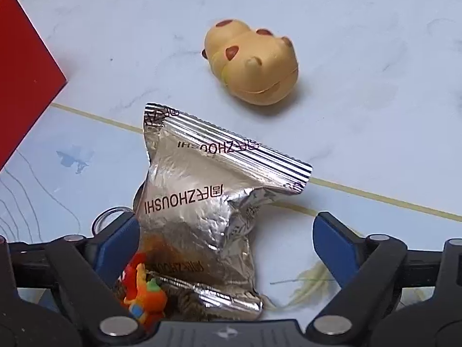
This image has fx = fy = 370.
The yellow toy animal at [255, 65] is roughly 5 centimeters across.
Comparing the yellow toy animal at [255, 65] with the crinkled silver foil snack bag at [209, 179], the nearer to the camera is the crinkled silver foil snack bag.
